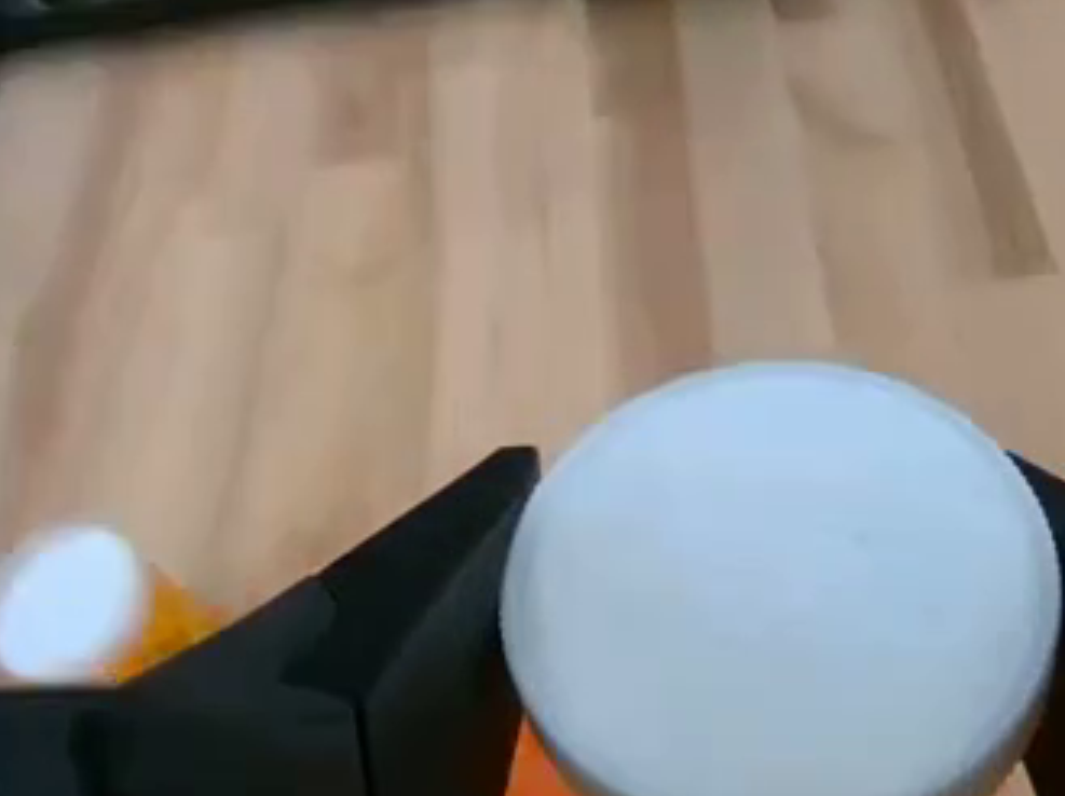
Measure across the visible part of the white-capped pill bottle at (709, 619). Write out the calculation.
Physical size: about 4.4 cm
Edge pixels: (500, 619), (1060, 619)
Apparent size = 1060 - 500 = 560 px
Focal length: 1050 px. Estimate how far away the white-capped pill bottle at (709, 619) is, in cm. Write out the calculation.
Distance from the camera = focal length * physical size / apparent size = 1050 * 4.4 / 560 = 8.2 cm
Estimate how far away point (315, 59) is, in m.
0.514
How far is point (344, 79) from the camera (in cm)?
50.4
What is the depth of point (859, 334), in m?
0.391
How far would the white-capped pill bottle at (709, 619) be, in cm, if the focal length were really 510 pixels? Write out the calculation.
Distance from the camera = focal length * physical size / apparent size = 510 * 4.4 / 560 = 4.0 cm
